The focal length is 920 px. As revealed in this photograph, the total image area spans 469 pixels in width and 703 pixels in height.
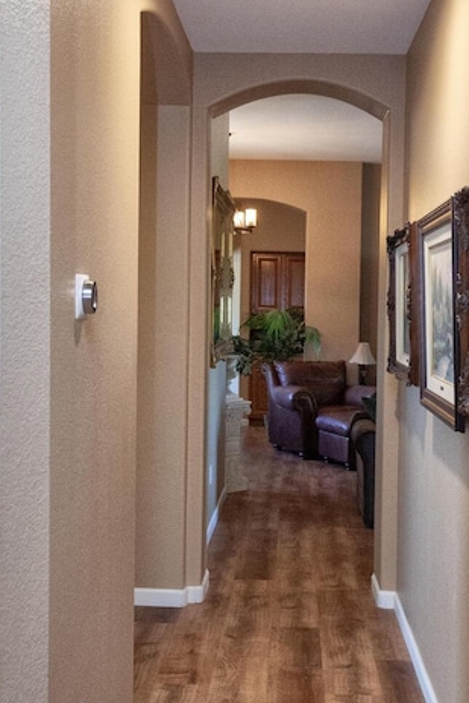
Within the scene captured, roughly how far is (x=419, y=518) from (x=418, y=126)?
5.42 ft

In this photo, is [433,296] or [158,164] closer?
[433,296]

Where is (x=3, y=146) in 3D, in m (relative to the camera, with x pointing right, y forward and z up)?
(-0.34, 1.34, 0.30)

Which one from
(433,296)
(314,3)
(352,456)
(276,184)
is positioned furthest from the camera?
(276,184)

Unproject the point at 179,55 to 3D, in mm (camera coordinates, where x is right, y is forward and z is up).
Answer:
(-235, 3956, 1280)

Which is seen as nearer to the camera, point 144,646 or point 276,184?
point 144,646

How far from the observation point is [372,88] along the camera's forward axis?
4.43 m

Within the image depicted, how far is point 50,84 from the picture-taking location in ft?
5.83

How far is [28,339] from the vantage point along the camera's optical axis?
148 cm

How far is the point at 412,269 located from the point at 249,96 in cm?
167

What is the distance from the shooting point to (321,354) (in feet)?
32.0

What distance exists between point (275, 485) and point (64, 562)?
18.6 ft

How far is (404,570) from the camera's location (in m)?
4.24

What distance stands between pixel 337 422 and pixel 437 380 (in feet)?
17.7

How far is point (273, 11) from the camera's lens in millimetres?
3769

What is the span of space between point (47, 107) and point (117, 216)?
3.35ft

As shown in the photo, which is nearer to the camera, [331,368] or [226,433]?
[226,433]

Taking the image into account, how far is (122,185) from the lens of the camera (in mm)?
2639

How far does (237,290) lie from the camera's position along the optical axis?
434 inches

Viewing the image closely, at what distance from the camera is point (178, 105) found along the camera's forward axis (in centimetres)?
446

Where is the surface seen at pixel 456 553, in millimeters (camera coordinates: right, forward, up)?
(696, 2894, -633)

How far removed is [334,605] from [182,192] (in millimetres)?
2176

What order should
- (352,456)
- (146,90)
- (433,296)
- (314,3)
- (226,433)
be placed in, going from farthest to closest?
(352,456), (226,433), (146,90), (314,3), (433,296)
